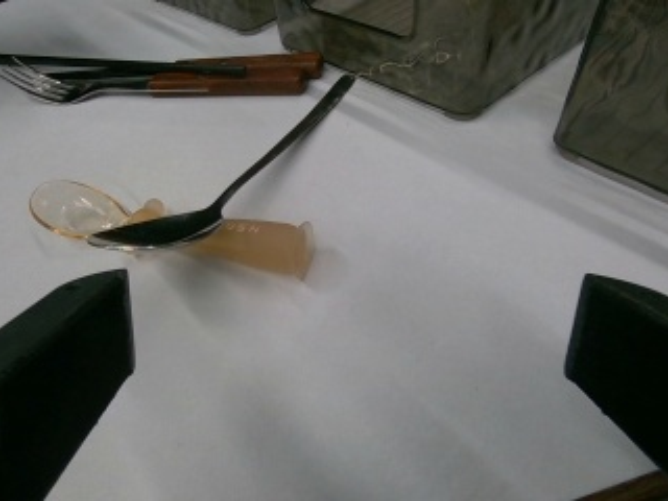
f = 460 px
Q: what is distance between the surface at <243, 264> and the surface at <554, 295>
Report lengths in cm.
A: About 11.1 centimetres.
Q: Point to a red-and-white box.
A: No red-and-white box in view, so I can't say.
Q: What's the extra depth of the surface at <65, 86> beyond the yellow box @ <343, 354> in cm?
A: I can't answer that: there isn't a yellow box in the photo.
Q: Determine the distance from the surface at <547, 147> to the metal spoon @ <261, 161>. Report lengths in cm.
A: About 12.7 centimetres.
